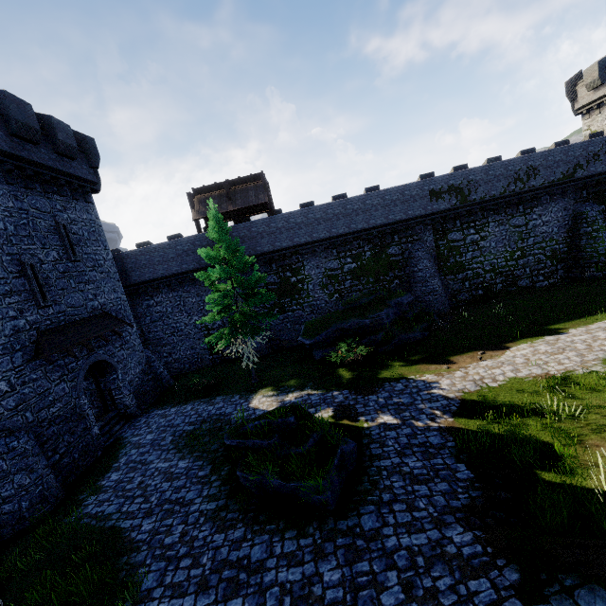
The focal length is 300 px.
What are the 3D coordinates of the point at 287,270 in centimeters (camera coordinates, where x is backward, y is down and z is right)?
(-2447, -264, -126)

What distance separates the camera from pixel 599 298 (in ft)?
61.9

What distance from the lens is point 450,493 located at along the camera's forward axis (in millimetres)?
7629

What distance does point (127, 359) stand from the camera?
18.9m

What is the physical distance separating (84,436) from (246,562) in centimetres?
1135

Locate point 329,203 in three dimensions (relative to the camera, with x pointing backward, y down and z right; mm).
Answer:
(-23156, -7634, 2062)

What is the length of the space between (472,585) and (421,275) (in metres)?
20.7

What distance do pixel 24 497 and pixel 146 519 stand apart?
5.12 metres

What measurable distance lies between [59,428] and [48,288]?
643cm

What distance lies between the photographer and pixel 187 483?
35.6 ft

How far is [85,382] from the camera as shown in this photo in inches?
698

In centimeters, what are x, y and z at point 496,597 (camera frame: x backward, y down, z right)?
(-486, 473, 310)

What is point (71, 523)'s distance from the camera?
9.86 m

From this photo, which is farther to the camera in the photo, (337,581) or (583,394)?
(583,394)

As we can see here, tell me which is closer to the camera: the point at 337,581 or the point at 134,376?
the point at 337,581

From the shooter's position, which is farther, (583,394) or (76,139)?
(76,139)

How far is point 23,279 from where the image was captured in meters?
13.2

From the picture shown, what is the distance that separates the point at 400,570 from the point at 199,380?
16.3 metres

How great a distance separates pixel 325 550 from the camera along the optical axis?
22.5 ft

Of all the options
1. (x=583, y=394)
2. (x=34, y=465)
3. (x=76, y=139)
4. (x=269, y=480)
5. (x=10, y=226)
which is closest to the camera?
(x=269, y=480)

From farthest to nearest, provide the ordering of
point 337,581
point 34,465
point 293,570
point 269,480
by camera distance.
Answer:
point 34,465
point 269,480
point 293,570
point 337,581

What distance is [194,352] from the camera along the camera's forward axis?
83.8ft

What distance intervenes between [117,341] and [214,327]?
7822 millimetres
